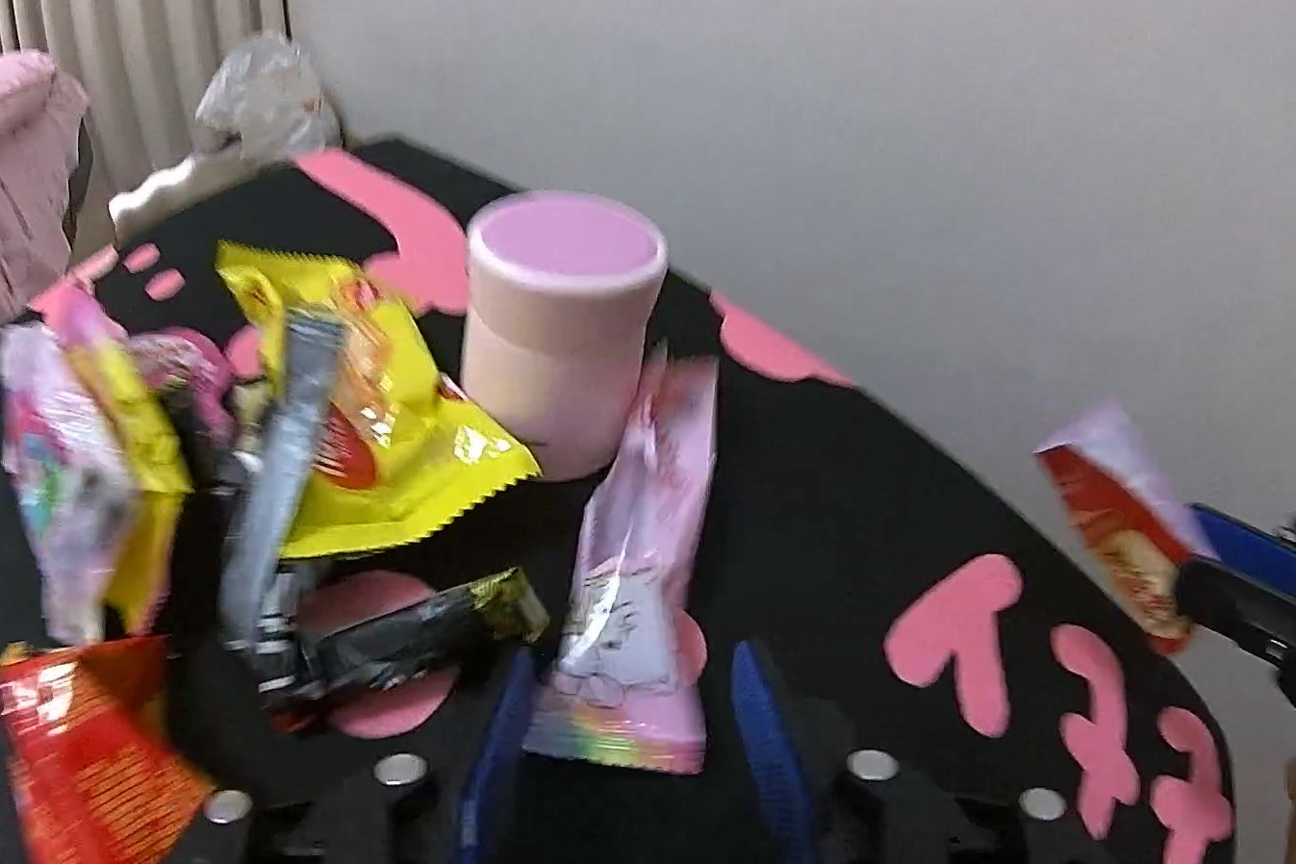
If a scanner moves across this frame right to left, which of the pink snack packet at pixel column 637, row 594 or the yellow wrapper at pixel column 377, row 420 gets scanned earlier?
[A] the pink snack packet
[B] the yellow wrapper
A

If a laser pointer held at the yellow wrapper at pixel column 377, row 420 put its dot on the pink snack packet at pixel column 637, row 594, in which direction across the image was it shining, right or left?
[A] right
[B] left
A

